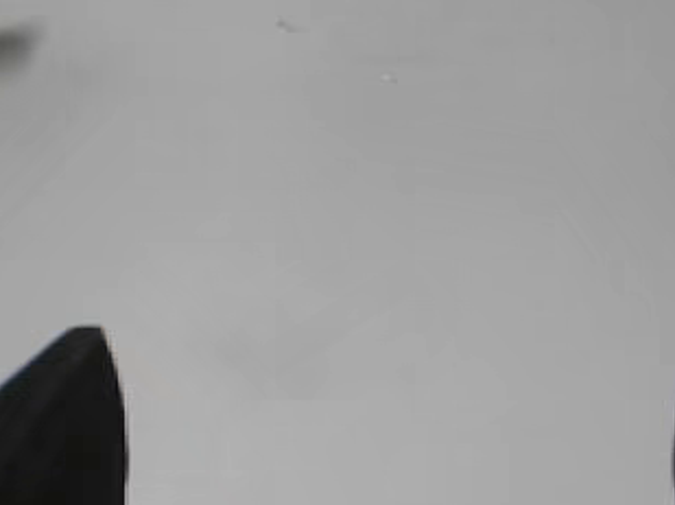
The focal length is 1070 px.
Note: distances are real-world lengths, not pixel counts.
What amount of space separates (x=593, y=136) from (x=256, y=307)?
147 millimetres

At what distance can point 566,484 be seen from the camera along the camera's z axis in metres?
0.329

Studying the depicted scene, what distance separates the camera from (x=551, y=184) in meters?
0.397

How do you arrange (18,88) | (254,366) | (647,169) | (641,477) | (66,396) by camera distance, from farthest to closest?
1. (18,88)
2. (647,169)
3. (254,366)
4. (641,477)
5. (66,396)

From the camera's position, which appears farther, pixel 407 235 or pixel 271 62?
pixel 271 62

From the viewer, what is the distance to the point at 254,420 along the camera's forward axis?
347 mm

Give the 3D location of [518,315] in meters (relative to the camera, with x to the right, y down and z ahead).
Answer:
(0.062, 0.022, 0.364)

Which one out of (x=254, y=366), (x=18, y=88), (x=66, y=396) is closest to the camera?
(x=66, y=396)

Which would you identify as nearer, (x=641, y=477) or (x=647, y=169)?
(x=641, y=477)

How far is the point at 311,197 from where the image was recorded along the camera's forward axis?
0.399m

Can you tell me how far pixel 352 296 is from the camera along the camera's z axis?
372 mm

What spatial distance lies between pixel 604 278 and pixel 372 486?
11.0cm

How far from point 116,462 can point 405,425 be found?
0.230m

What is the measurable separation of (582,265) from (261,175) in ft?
0.407

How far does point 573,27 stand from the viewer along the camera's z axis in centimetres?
44.6

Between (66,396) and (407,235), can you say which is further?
(407,235)

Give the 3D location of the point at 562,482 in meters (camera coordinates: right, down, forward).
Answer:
(0.069, 0.070, 0.329)

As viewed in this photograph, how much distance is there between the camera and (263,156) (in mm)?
412

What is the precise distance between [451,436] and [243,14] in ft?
0.701

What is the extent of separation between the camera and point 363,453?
0.338 meters

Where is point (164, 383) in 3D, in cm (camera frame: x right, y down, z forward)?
(-5.5, 4.2, 35.7)

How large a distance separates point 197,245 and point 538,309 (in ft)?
0.403

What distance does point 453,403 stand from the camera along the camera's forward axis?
0.347 meters
